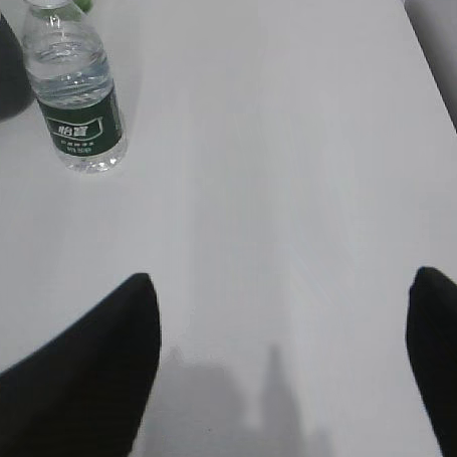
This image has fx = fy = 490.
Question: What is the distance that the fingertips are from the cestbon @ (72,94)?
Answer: About 29.9 cm.

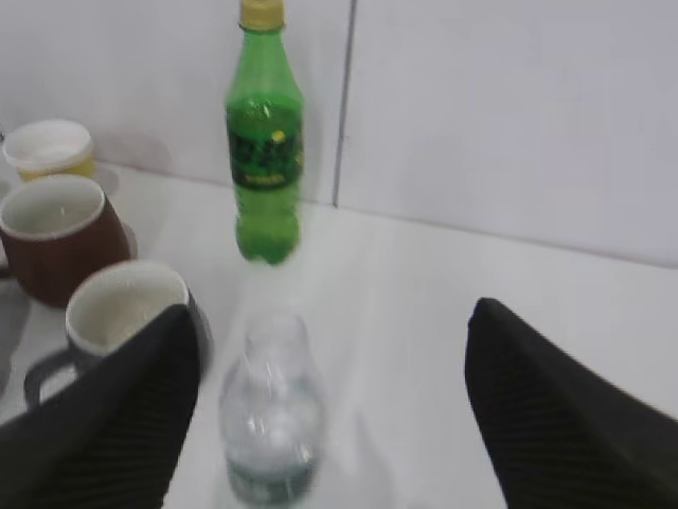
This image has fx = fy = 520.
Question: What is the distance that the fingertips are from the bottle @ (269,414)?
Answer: About 12.6 cm.

